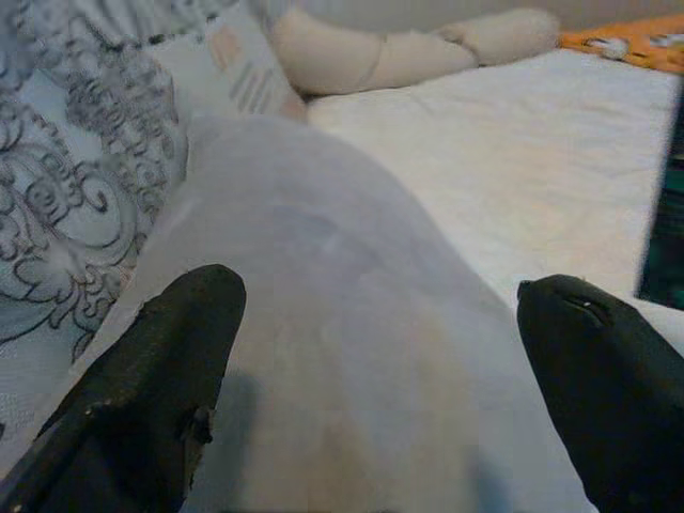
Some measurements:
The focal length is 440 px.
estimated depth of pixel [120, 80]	30.7cm
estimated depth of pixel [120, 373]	6.2cm
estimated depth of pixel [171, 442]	6.7cm
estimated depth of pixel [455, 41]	113.9cm
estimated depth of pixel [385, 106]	97.0cm
